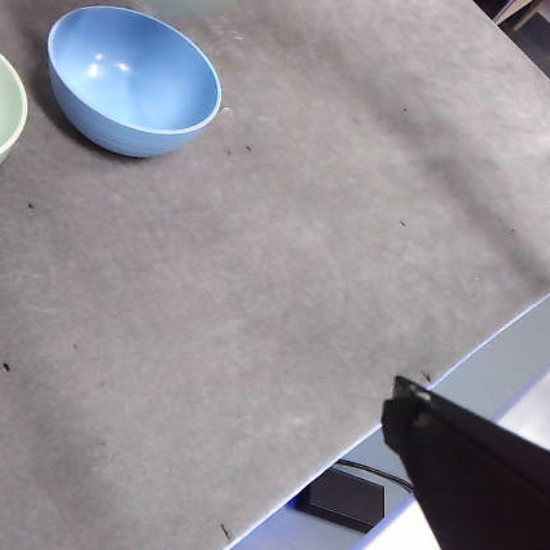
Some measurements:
Prompt: Would you be wrong to say the blue bowl located at (132,79) is in neither the centre nor the left of the picture?
A. yes
B. no
Response: A.

Prompt: If you stood opposite the camera facing the lens, which side is the blue bowl located at (132,79) on, right or left?
A. left
B. right
Response: B.

